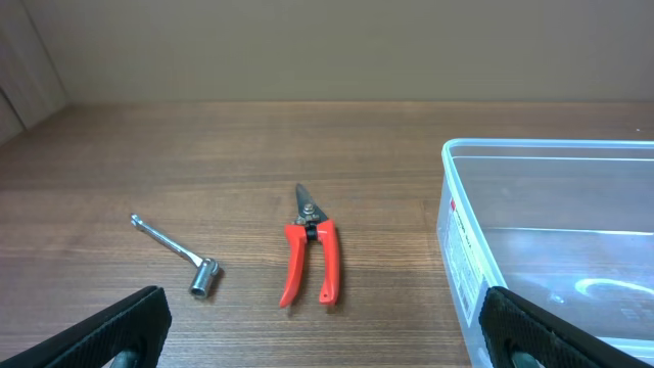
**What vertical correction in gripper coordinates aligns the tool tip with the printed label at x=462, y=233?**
down by 53mm

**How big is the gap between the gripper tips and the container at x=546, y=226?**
324mm

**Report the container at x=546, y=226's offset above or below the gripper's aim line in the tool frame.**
down by 111mm

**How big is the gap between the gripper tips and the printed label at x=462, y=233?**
152mm

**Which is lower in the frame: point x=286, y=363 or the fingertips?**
point x=286, y=363

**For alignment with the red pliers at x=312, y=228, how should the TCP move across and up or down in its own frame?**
left by 16mm, down by 116mm

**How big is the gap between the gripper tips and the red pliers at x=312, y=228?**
244mm

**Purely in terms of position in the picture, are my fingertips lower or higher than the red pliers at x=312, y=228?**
lower

